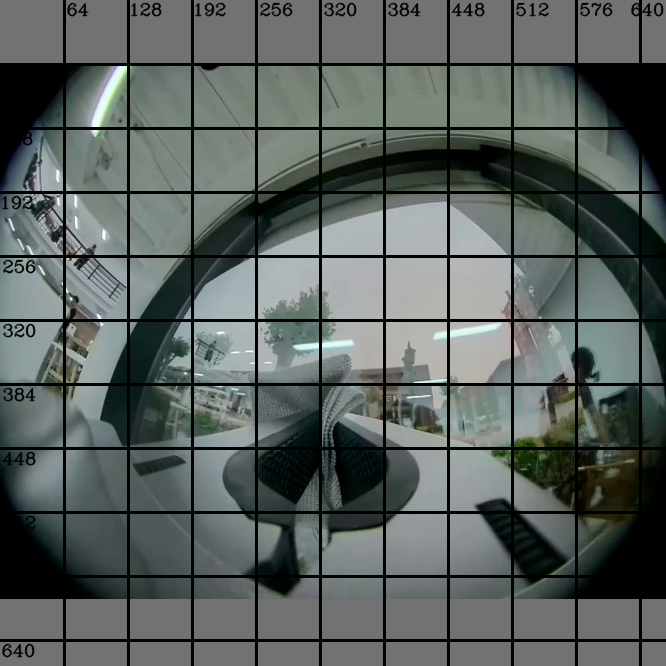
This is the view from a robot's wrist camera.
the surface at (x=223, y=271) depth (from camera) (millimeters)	711
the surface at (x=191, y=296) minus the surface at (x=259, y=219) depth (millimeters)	-419
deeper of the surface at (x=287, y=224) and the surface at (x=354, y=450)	surface at (x=287, y=224)
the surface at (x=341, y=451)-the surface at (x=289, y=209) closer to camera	surface at (x=341, y=451)
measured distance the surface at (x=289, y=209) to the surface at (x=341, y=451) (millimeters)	1343
